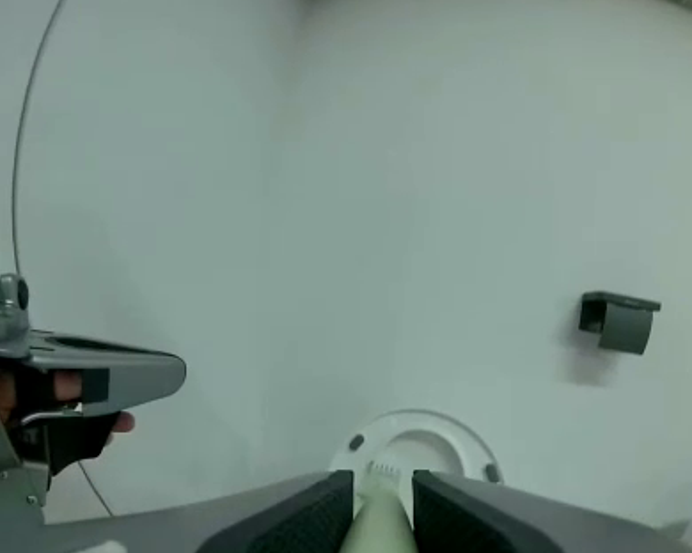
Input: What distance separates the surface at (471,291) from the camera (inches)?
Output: Approximately 26.5 inches.
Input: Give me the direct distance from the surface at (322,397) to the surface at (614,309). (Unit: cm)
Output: Approximately 86.1 centimetres.
